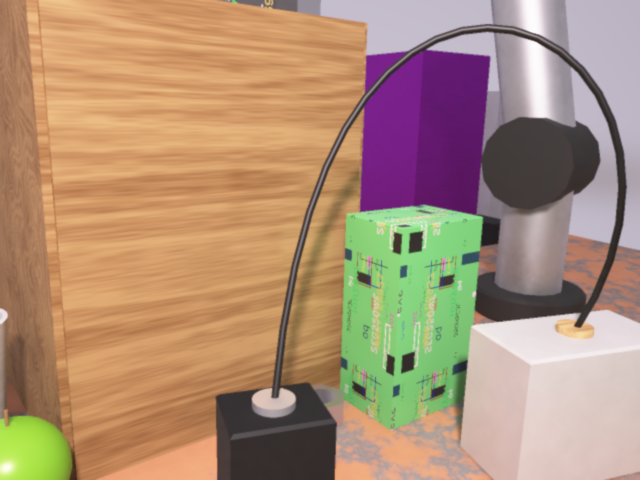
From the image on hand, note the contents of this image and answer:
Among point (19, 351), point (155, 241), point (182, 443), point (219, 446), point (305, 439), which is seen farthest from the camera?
point (19, 351)

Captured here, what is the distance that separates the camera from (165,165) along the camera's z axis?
1.261 ft

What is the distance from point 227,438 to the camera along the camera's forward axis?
323 millimetres

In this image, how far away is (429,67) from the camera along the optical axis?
2011 mm

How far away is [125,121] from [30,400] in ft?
0.827

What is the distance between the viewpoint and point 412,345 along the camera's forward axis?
18.16 inches

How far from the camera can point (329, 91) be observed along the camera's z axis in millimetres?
457

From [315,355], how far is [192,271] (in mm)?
149

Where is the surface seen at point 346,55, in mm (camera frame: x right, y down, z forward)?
(21, -148, 461)

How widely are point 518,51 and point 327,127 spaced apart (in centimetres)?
33.4

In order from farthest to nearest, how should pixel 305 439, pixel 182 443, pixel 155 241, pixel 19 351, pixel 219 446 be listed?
pixel 19 351
pixel 182 443
pixel 155 241
pixel 219 446
pixel 305 439

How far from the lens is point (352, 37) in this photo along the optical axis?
0.461m

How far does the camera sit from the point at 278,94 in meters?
0.428

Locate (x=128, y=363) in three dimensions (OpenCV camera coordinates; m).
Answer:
(-0.132, 0.085, 0.396)

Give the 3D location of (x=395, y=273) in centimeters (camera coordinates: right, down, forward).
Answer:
(5.8, 2.6, 44.0)

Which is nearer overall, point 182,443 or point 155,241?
point 155,241

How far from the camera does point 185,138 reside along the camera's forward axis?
390mm

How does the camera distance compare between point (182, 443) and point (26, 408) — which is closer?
point (182, 443)

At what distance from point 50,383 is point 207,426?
121mm

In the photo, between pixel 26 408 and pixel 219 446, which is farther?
pixel 26 408

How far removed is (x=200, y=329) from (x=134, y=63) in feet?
0.628

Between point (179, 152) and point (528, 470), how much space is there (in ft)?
1.040

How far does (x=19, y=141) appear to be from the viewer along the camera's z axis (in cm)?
37.7
